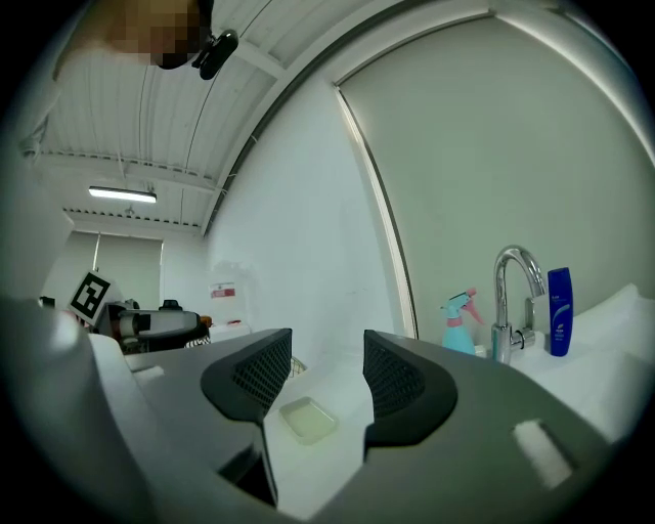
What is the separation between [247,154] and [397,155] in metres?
1.84

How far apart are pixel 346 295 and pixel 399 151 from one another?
63.1 centimetres

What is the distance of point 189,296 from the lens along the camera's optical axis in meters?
2.61

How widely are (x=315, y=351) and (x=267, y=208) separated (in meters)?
0.89

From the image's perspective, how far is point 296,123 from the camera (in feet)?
2.84

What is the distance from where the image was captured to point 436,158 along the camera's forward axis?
0.46m

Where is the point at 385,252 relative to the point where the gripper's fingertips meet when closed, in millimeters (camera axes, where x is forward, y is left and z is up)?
(361, -182, 72)

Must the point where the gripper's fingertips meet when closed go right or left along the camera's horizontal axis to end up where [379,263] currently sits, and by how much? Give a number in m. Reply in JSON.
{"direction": "right", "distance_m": 0.155}

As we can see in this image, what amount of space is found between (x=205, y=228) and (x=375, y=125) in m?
3.77

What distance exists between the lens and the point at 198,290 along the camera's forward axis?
2.75 meters

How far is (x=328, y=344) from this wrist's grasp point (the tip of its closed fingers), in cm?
51.7

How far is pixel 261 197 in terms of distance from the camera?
3.451 feet

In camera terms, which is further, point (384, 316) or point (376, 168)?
point (376, 168)

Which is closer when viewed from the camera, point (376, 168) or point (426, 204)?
point (426, 204)

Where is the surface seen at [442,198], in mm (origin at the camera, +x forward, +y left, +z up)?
(448, -394, 210)

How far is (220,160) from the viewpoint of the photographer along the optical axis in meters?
1.63

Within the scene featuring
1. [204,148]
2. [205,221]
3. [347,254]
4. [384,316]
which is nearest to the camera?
[384,316]

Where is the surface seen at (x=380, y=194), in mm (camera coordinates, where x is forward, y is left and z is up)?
(599, -211, 264)

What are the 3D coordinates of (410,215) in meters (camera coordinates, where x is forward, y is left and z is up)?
(0.522, -0.301, 0.159)

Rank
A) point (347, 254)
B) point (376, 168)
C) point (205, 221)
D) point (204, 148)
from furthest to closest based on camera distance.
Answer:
point (205, 221) > point (204, 148) > point (376, 168) > point (347, 254)

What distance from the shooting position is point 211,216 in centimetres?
256.5

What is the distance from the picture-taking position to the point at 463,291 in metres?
0.39

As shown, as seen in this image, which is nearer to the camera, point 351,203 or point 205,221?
point 351,203

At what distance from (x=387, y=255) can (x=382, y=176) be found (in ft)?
1.22

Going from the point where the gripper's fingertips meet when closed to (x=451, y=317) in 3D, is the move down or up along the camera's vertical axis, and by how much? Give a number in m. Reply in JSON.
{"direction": "down", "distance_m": 0.066}

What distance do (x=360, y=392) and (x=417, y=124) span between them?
975 mm

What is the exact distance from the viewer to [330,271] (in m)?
0.57
